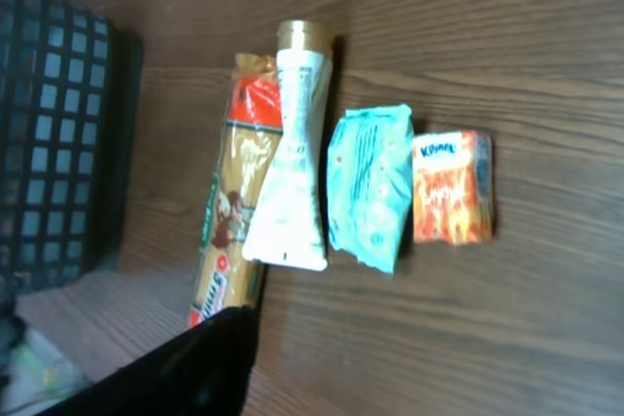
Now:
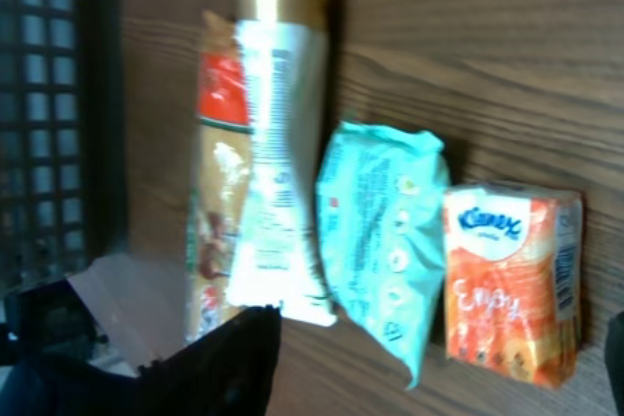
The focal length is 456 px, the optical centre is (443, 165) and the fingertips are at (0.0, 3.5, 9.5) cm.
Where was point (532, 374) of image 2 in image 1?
[465, 234]
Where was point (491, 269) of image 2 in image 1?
[441, 175]
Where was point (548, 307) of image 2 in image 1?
[473, 192]
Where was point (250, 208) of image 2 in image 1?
[273, 175]
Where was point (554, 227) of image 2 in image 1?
[475, 146]
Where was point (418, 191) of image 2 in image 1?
[395, 145]
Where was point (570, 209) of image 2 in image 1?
[484, 140]
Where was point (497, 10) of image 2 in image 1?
[443, 43]
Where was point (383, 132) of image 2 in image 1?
[373, 112]
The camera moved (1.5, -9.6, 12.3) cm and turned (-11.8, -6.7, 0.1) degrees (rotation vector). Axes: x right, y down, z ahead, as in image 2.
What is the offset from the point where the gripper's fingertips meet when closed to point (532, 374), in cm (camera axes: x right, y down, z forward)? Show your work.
Same point in image 1: (465, 234)
Lens distortion: small
Without the rotation = (465, 234) rotated by (11.8, 6.7, -0.1) degrees = (519, 140)
Disparity in y = 140 − 374 = -234 px
Pixels from centre = 140 − 165 = -25 px
Depth = (focal length × move down − pixels from centre × move ahead) ÷ disparity = (456 × (-9.6) − (-25) × 12.3) ÷ (-234) = (-4377.6 − (-307.5)) ÷ (-234) = -4070.1 ÷ (-234) = 17.4 cm
Right of the camera = (x − centre x) × depth ÷ focal length = (532 − 443) × 17.4 ÷ 456 = 3.4 cm
Down from the camera = (y − centre y) × depth ÷ focal length = (374 − 165) × 17.4 ÷ 456 = 8.0 cm
Offset = (right, down, depth) − fingertips = (3.4, 8.0, 17.4) − (0.0, 3.5, 9.5) = (3.4, 4.5, 7.9) cm
Between the fingers? no
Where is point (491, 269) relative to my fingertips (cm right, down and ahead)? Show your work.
Same point in image 1: (441, 175)
Lens distortion: small
Without the rotation = (441, 175) rotated by (11.8, 6.7, -0.1) degrees = (495, 80)
Disparity in y = 80 − 269 = -189 px
Pixels from centre = 80 − 165 = -85 px
Depth = (focal length × move down − pixels from centre × move ahead) ÷ disparity = (456 × (-9.6) − (-85) × 12.3) ÷ (-189) = (-4377.6 − (-1045.5)) ÷ (-189) = -3332.1 ÷ (-189) = 17.6 cm
Right of the camera = (x − centre x) × depth ÷ focal length = (491 − 443) × 17.6 ÷ 456 = 1.9 cm
Down from the camera = (y − centre y) × depth ÷ focal length = (269 − 165) × 17.6 ÷ 456 = 4.0 cm
Offset = (right, down, depth) − fingertips = (1.9, 4.0, 17.6) − (0.0, 3.5, 9.5) = (1.9, 0.5, 8.1) cm
Between the fingers? no
